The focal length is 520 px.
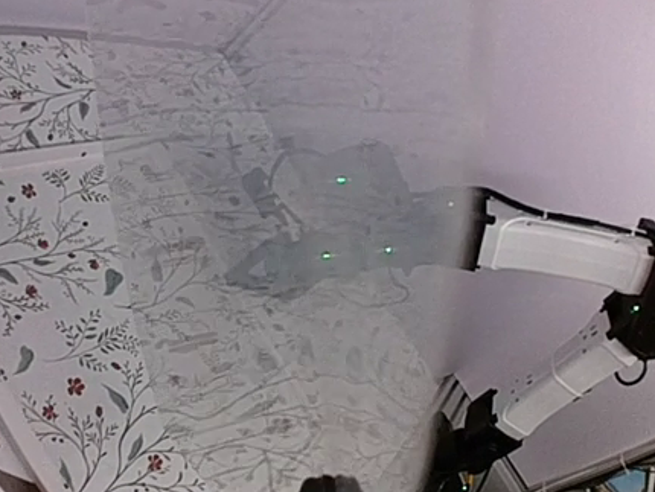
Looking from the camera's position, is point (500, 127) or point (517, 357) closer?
point (500, 127)

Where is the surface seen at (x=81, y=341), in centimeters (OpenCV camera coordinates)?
(-21.9, 8.6, 42.3)

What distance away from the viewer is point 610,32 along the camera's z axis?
644mm

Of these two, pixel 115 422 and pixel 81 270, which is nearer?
pixel 115 422

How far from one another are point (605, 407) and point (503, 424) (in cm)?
31.0

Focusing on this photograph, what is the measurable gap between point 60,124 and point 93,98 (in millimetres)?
77

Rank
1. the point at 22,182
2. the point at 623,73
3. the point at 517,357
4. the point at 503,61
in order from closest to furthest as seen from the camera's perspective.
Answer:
1. the point at 22,182
2. the point at 623,73
3. the point at 503,61
4. the point at 517,357

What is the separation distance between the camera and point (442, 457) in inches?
25.92

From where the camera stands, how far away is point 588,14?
652 millimetres

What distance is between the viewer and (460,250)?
492mm

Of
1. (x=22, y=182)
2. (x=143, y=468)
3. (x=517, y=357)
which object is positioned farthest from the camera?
(x=517, y=357)

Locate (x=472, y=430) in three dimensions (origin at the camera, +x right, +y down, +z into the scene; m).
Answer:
(0.187, 0.239, 0.625)

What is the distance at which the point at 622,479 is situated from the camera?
39.09 inches

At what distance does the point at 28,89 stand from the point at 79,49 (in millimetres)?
129

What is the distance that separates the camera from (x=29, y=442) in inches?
13.33

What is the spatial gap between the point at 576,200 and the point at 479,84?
235 mm

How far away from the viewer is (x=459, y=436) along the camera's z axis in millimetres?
655

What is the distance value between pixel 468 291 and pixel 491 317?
60 mm

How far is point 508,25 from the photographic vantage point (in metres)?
0.716

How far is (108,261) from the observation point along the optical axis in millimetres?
493

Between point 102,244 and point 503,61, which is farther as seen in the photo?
point 503,61

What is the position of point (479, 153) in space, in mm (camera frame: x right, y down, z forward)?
(239, -146, 787)

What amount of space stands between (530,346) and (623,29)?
53.2 cm
